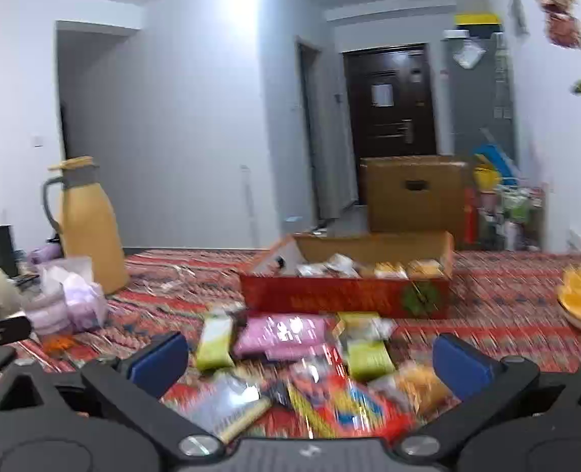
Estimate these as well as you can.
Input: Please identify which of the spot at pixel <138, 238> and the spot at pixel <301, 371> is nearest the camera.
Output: The spot at pixel <301, 371>.
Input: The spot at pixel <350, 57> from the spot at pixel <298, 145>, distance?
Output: 2.00 m.
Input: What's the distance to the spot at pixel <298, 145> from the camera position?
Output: 3.64 m.
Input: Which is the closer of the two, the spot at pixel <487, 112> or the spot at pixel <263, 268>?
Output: The spot at pixel <263, 268>.
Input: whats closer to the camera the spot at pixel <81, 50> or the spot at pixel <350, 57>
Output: The spot at pixel <81, 50>.
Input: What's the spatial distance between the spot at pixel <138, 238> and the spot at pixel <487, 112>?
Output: 3.73 m.
